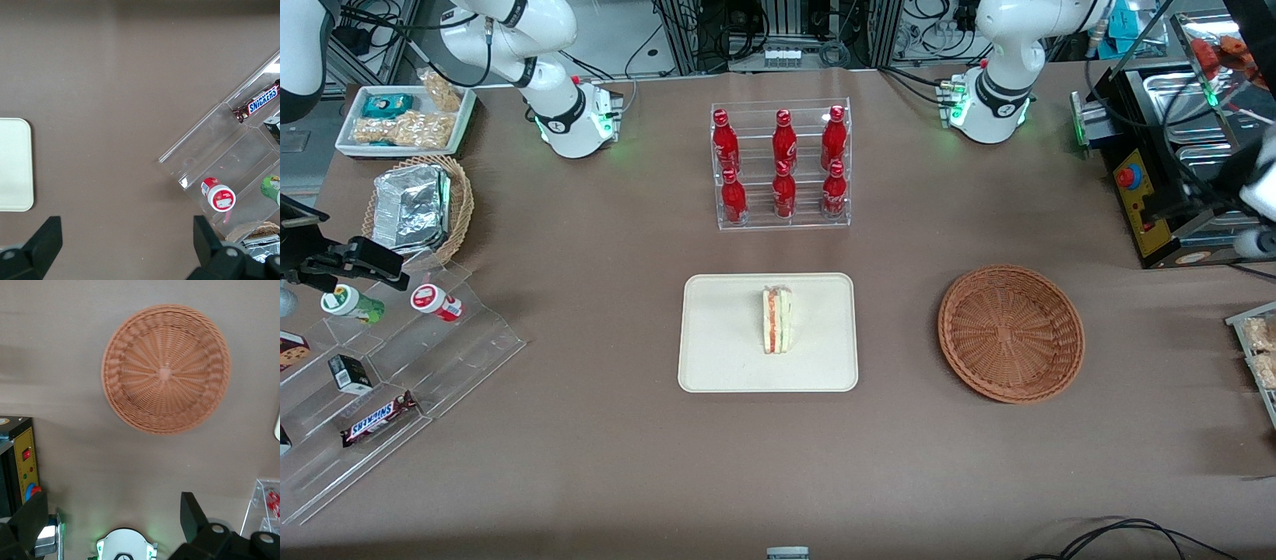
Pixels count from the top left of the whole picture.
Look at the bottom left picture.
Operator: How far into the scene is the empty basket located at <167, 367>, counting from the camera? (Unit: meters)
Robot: 0.558 meters
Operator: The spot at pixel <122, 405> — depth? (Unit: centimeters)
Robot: 56.2 centimeters
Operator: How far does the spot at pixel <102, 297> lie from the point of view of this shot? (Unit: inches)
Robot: 20.7 inches
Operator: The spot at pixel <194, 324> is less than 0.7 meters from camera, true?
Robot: yep
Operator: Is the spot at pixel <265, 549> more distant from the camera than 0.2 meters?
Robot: nope
